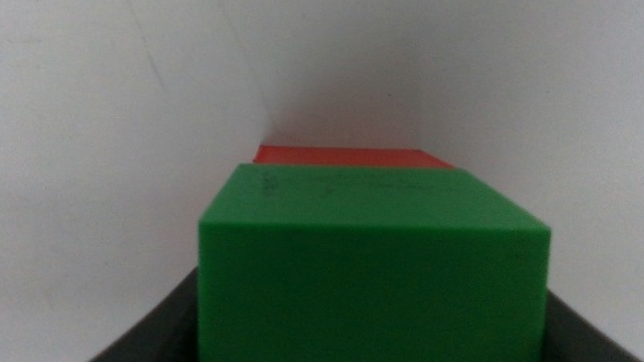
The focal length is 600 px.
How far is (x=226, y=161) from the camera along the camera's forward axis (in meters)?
0.177

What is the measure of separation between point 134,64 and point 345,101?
6.1cm

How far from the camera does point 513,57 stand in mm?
177

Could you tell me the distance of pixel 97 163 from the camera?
174mm

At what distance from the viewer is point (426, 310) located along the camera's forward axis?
0.296ft

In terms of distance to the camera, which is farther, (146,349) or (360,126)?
(360,126)

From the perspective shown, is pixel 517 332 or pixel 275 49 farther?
pixel 275 49

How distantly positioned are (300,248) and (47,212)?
11.7 centimetres

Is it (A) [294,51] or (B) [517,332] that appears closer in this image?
(B) [517,332]

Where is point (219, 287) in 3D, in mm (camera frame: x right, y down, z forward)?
(-15, 16, 89)

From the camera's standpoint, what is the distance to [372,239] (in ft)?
0.291

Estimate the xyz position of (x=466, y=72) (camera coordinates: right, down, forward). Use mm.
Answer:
(43, -32, 177)

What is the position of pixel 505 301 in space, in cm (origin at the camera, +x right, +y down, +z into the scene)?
(2.8, 1.8, 9.2)

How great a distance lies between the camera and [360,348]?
9.0 cm

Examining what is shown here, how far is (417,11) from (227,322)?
0.383ft

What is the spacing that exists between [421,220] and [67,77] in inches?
4.76

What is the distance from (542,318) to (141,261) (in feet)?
0.408

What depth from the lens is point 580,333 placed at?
92 mm

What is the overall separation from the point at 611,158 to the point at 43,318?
17.8 centimetres

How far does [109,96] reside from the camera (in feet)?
0.561

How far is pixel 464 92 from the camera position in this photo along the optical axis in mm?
178
